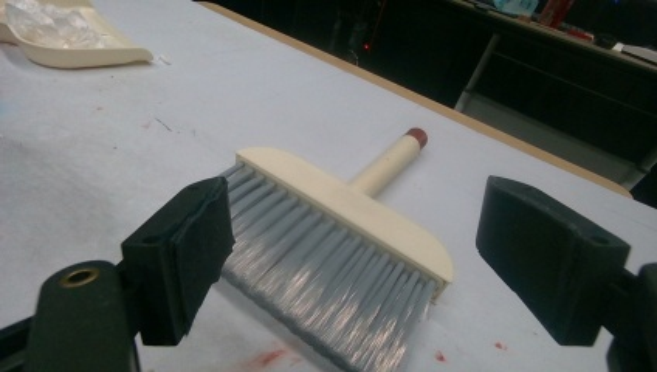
Question: Is the camera closer to the point at (391, 121) than to the point at (75, 214)? True or false?
Answer: False

Question: What distance separates the point at (632, 180) from the camera? Answer in centimeters. Just the number.
Answer: 138.5

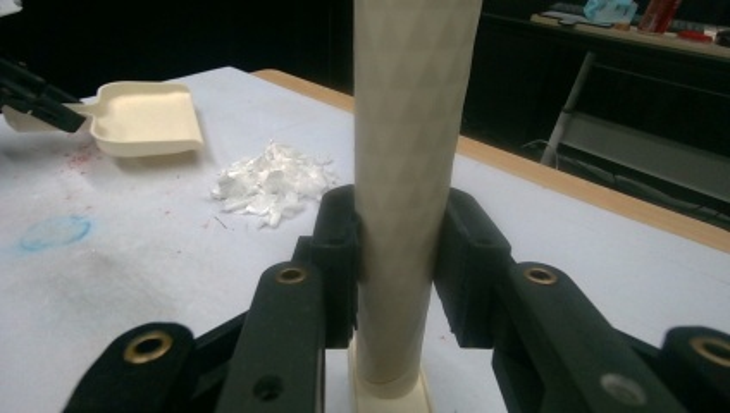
Question: Is the camera closer to the point at (157, 135) than to the point at (686, 186)? True or false?
Answer: True

Question: What distance separates the point at (102, 47) from the camera? Answer in centimeters. Just the number.
Answer: 112.6

